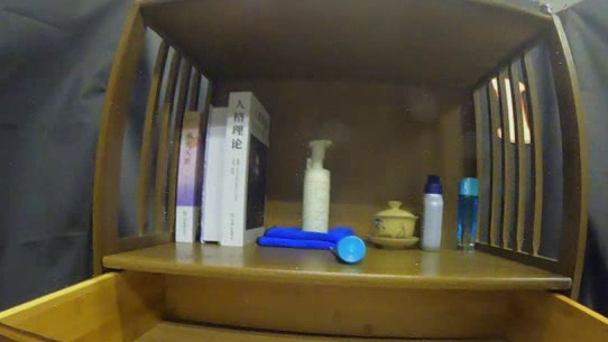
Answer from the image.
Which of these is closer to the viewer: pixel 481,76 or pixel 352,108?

Pixel 481,76

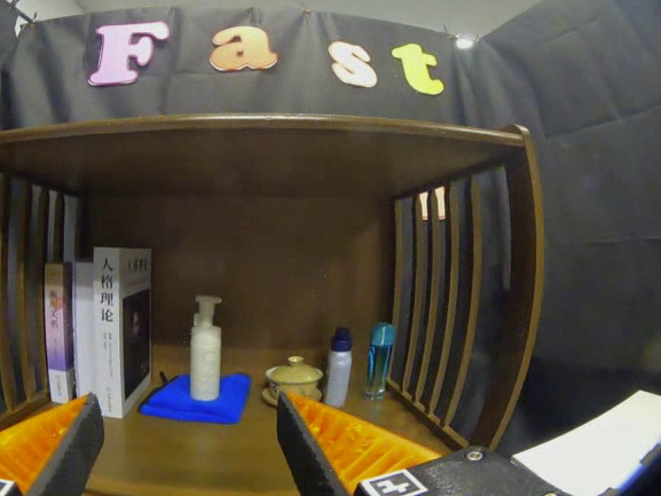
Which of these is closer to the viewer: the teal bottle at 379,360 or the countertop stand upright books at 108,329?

The countertop stand upright books

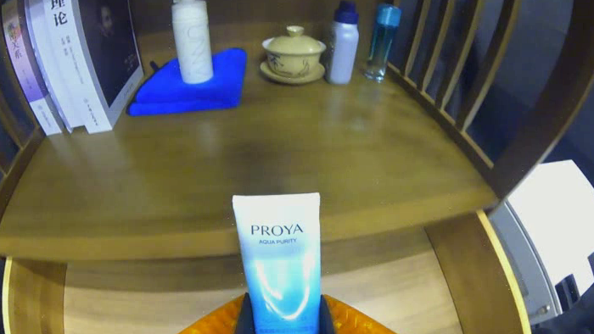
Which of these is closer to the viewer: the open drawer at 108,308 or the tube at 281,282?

The tube

